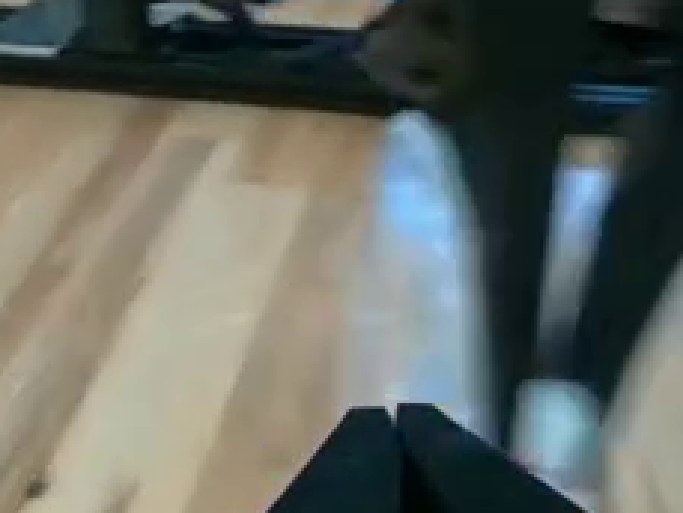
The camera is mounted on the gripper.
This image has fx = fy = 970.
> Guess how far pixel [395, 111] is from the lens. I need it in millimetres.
Looks like 532mm.
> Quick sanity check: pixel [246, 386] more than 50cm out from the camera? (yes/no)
no
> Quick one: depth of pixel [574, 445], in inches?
Somewhere near 6.0in.
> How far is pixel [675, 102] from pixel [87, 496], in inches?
I get 8.9in.
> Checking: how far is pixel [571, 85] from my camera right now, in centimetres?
Roughly 15.1cm from the viewpoint.
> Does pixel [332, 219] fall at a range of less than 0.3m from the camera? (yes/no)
no
